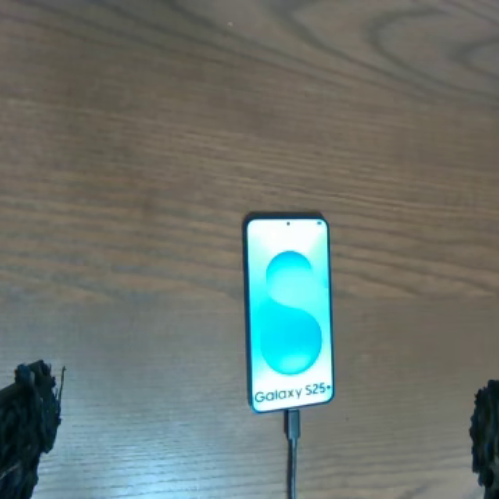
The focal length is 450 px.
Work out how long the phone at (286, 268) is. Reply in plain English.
Probably 15.9 cm.
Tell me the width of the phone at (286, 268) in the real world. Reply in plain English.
About 7.5 cm.
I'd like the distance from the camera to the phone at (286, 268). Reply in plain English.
Depth: 37.2 cm.
